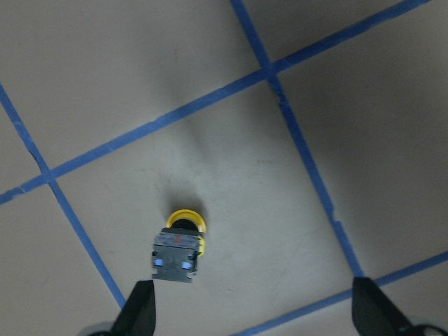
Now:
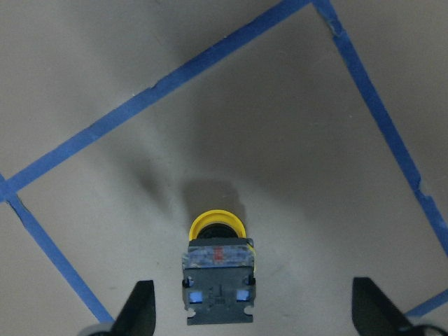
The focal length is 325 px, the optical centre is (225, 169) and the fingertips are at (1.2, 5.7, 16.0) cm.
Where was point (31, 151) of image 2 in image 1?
[68, 153]
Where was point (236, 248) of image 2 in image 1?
[189, 237]
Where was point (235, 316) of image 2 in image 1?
[181, 277]
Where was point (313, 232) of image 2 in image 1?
[253, 235]
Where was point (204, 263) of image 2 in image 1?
[166, 243]
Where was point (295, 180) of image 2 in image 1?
[244, 197]
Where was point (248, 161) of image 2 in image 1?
[212, 180]
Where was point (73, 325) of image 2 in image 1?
[81, 273]
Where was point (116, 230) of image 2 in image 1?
[118, 213]
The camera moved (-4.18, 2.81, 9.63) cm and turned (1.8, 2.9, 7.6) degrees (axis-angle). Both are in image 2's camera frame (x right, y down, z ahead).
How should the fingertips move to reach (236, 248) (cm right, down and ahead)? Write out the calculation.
Match in image 1: (189, 237)
Lens distortion: small
Without the rotation = (189, 237) rotated by (-1.8, -2.9, -7.6) degrees = (182, 253)
Disparity in x = 182 - 236 = -54 px
Pixels from centre = 182 - 225 = -43 px
Depth = (focal length * move right - pixels from centre * move ahead) / disparity = (325 * (-4.18) - (-43) * 9.63) / (-54) = (-1358.5 - (-414.09)) / (-54) = -944.41 / (-54) = 17.5 cm
Right of the camera = (x - centre x) * depth / focal length = (236 - 225) * 17.5 / 325 = 0.6 cm
Down from the camera = (y - centre y) * depth / focal length = (248 - 169) * 17.5 / 325 = 4.3 cm
From the fingertips = (right, down, depth) - fingertips = (0.6, 4.3, 17.5) - (1.2, 5.7, 16.0) = (-0.6, -1.4, 1.5) cm
Between the fingers? no
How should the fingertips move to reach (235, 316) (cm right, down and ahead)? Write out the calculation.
Match in image 1: (181, 277)
Lens distortion: small
Without the rotation = (181, 277) rotated by (-1.8, -2.9, -7.6) degrees = (179, 295)
Disparity in x = 179 - 235 = -56 px
Pixels from centre = 179 - 225 = -46 px
Depth = (focal length * move right - pixels from centre * move ahead) / disparity = (325 * (-4.18) - (-46) * 9.63) / (-56) = (-1358.5 - (-442.98)) / (-56) = -915.52 / (-56) = 16.3 cm
Right of the camera = (x - centre x) * depth / focal length = (235 - 225) * 16.3 / 325 = 0.5 cm
Down from the camera = (y - centre y) * depth / focal length = (316 - 169) * 16.3 / 325 = 7.4 cm
From the fingertips = (right, down, depth) - fingertips = (0.5, 7.4, 16.3) - (1.2, 5.7, 16.0) = (-0.7, 1.7, 0.3) cm
Between the fingers? maybe
